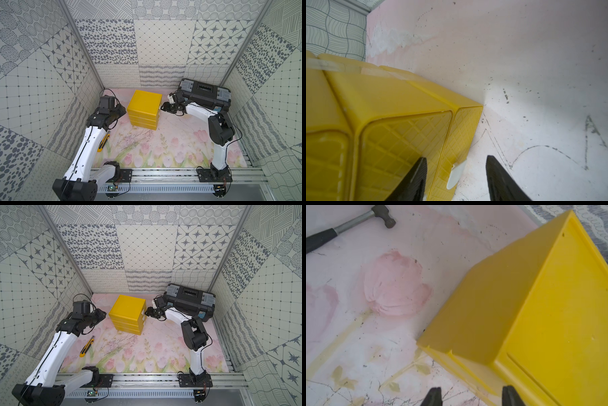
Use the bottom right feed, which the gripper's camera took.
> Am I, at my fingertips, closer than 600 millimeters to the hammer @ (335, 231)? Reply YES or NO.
YES
